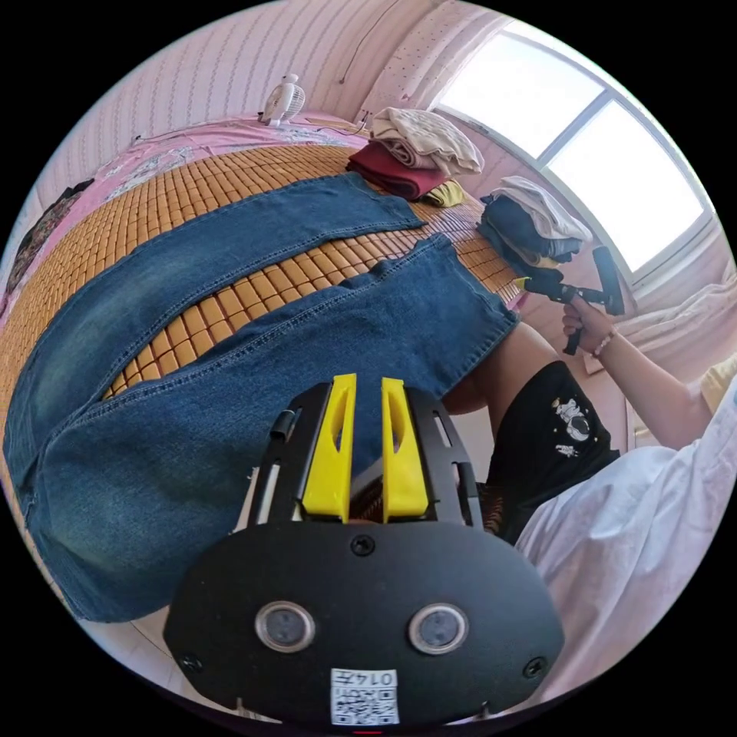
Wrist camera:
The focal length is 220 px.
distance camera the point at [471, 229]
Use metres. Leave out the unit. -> 0.630
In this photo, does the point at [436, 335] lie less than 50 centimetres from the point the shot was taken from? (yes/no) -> Yes.
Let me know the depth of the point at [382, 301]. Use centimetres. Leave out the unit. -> 33.4
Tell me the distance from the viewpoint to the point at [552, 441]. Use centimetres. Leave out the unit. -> 27.4
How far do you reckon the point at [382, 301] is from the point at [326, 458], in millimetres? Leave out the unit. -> 300
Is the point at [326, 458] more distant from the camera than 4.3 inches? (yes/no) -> No.
